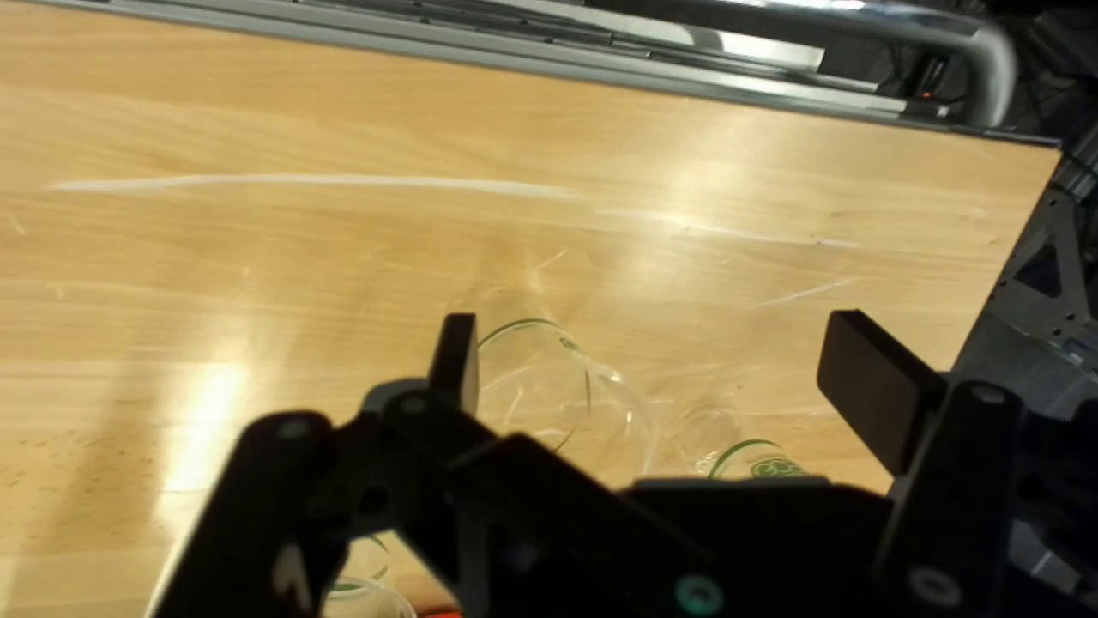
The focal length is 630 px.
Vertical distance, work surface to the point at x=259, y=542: 24.3 centimetres
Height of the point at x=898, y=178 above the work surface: 0.0 centimetres
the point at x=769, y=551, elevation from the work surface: 25.8 centimetres
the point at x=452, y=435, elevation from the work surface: 22.4 centimetres
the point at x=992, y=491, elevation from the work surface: 26.0 centimetres
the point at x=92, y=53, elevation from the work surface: 0.0 centimetres
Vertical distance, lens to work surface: 30.5 centimetres
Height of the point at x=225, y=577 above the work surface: 24.7 centimetres
